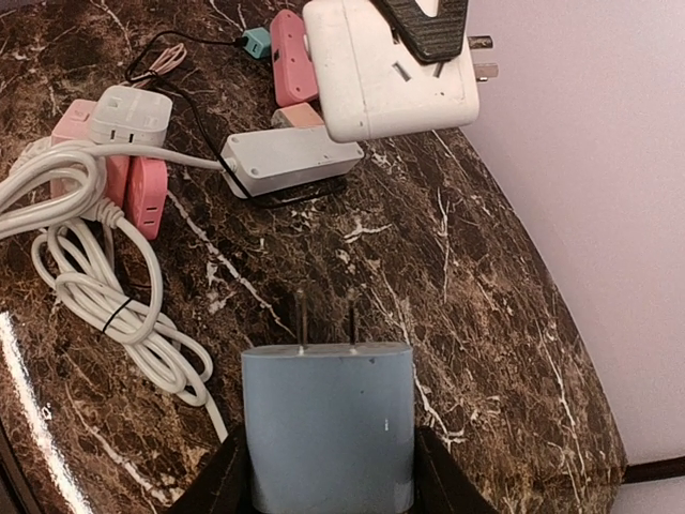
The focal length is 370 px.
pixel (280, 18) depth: 15.8 inches
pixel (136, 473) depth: 7.8 inches
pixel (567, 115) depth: 18.7 inches
